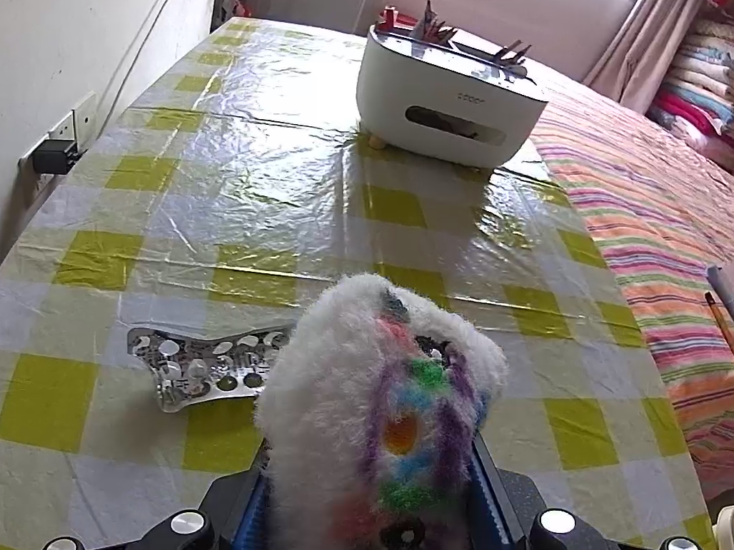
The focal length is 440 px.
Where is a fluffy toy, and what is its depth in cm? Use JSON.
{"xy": [378, 458], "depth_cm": 9.3}
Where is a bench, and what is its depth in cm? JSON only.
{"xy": [225, 187], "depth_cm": 34.4}
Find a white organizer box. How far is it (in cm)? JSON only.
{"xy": [450, 94], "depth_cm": 38.5}
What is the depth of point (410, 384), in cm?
10.3
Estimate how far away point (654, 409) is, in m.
0.318
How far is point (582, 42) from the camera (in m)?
2.140
